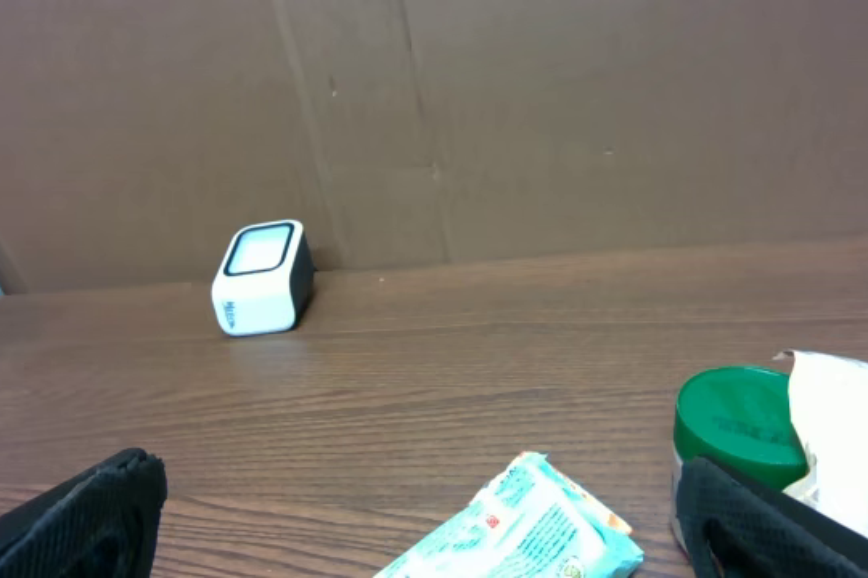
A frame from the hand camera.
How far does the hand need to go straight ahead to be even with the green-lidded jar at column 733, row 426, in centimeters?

10.8 cm

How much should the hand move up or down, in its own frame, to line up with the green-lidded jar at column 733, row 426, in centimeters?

down 7.7 cm

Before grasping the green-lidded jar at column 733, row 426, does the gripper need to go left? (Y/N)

N

